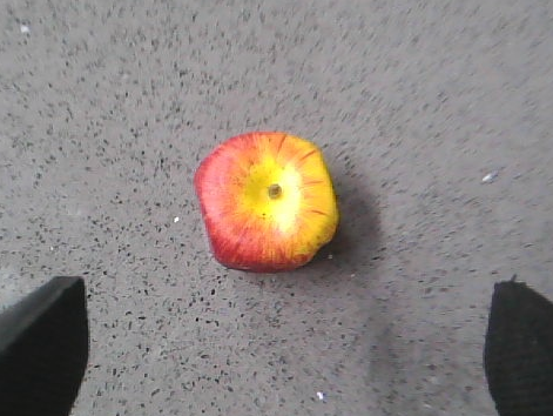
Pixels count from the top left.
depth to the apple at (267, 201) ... 25.6 cm
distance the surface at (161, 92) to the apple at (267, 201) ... 11.2 cm
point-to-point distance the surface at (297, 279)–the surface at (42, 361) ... 21.7 cm
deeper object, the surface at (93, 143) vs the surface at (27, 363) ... the surface at (93, 143)
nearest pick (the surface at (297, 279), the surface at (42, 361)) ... the surface at (42, 361)
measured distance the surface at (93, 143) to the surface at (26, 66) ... 5.9 cm
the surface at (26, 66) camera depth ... 32.3 cm
